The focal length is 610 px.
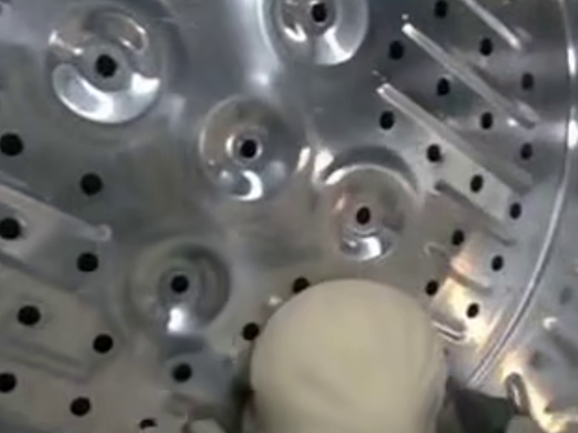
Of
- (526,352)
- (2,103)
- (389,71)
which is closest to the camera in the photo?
(2,103)

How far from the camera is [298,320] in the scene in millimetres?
237

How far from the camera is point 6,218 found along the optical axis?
189 millimetres

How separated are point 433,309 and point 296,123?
3.70 inches

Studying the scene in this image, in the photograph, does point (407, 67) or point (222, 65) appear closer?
point (222, 65)

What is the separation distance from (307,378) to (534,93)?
0.466ft

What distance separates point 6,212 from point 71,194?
0.019m

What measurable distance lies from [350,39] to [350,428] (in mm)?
142

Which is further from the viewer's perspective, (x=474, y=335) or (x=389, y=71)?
(x=474, y=335)

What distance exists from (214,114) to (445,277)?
110 mm

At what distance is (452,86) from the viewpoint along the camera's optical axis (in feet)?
0.765

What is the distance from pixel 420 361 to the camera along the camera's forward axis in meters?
0.232

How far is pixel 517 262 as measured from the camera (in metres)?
0.246

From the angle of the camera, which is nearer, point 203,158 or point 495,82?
point 203,158

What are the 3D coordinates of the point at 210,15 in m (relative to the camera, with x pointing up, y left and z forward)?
(0.063, 0.024, 0.200)

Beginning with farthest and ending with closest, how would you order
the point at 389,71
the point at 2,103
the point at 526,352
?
the point at 526,352 > the point at 389,71 > the point at 2,103

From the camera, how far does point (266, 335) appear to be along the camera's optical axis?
23.8cm

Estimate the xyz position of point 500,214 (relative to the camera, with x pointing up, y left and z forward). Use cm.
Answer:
(0.1, -8.6, 24.4)

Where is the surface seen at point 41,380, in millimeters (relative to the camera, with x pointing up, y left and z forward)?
(-53, 80, 199)

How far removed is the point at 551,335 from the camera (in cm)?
24.2

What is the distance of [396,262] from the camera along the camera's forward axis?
0.770 feet

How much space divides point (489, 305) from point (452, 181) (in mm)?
55

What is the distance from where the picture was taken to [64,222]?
7.67 inches
